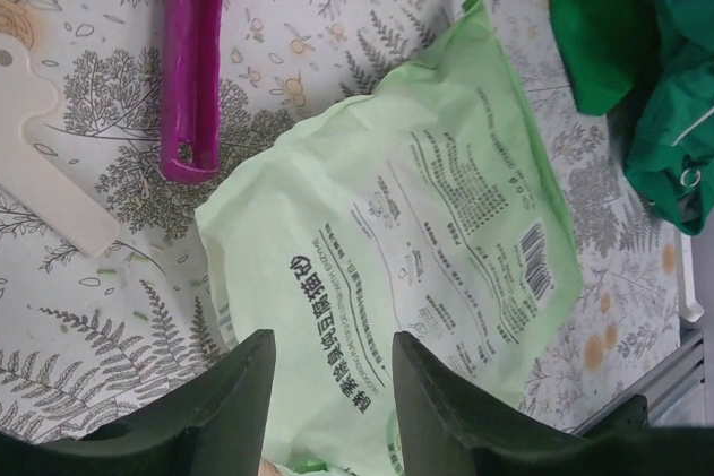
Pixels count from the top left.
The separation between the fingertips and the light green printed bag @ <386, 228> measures 150 millimetres.
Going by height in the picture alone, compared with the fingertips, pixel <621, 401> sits lower.
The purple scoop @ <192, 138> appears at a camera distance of 220 millimetres.
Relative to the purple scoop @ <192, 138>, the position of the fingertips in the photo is lower.
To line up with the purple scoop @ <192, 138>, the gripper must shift left.
